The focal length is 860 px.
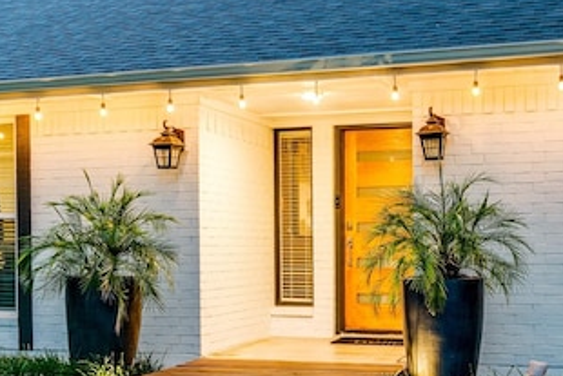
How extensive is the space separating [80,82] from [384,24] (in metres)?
2.31

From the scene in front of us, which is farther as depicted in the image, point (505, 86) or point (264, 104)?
point (264, 104)

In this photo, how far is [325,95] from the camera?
7287 millimetres

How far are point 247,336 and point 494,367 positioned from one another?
2438 millimetres

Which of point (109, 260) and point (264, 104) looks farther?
point (264, 104)

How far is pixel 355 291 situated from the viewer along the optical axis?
8.11 meters

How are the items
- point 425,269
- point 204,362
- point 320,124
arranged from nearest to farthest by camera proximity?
point 425,269, point 204,362, point 320,124

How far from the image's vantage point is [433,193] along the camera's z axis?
6435mm

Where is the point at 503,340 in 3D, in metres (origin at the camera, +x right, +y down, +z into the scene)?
(1.66, 1.13, 6.29)

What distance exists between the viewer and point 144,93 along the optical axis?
7.09 m

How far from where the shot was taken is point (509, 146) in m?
6.33

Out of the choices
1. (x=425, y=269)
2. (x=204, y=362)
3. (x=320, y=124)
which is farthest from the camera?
(x=320, y=124)

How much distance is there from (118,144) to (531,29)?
342 cm

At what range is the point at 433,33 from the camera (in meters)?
6.11

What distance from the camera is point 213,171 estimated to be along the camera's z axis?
724cm

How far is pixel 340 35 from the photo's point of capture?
6.50m

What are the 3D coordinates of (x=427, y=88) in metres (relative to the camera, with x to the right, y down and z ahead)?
(1.11, -0.75, 6.55)

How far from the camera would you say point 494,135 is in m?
6.37

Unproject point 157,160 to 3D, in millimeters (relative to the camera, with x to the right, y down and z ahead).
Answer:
(-993, -213, 6983)

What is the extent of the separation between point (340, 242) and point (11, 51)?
345 centimetres

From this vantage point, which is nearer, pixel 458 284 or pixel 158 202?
pixel 458 284

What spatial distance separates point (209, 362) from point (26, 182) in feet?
7.59

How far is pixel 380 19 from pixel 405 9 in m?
0.26
